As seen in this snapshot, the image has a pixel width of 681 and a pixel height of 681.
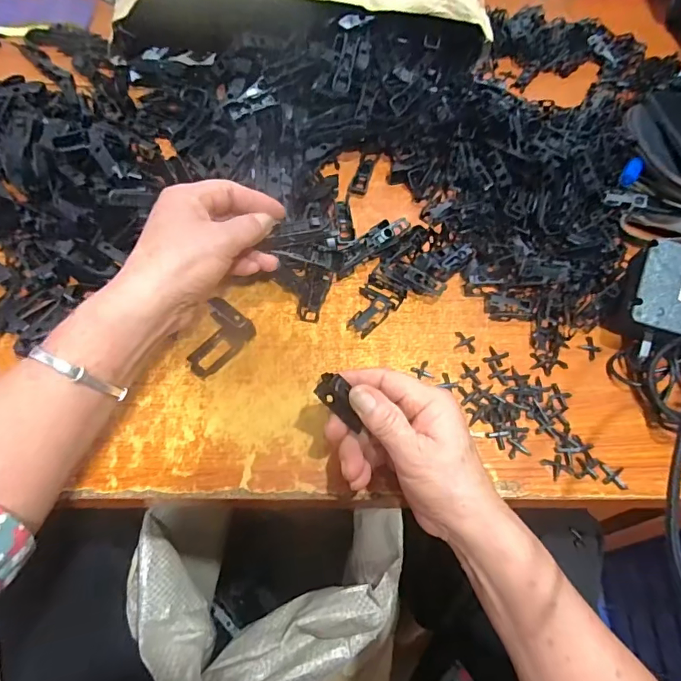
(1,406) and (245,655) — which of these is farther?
(245,655)

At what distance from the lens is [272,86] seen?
0.54m

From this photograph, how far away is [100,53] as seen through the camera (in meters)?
0.63

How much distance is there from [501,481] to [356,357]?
15.1 cm

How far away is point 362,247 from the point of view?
0.45 meters

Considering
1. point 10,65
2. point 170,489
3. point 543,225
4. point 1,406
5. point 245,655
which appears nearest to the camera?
point 1,406

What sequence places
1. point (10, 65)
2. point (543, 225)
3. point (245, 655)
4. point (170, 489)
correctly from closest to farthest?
point (170, 489), point (245, 655), point (543, 225), point (10, 65)

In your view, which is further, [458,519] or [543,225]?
[543,225]

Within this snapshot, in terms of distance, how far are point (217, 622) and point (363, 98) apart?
69.1 centimetres

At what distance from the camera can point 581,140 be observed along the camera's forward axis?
49.1cm

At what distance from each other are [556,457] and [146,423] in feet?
1.05

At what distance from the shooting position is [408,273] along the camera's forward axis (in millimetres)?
425

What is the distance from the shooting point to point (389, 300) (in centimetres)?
42.7

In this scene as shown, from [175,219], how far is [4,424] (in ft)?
0.50

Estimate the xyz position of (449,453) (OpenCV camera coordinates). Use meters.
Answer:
(0.067, 0.071, 0.281)

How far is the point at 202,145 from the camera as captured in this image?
1.689 ft

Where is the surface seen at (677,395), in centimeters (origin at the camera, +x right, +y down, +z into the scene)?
(29.2, 4.8, 39.2)

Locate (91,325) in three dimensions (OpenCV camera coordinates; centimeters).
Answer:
(-14.1, -0.8, 26.5)

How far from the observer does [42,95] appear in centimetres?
54.7

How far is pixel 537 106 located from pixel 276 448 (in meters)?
0.45

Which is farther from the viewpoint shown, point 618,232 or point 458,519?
point 618,232

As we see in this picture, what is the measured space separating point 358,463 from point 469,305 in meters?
0.21

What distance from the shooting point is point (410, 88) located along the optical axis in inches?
21.71
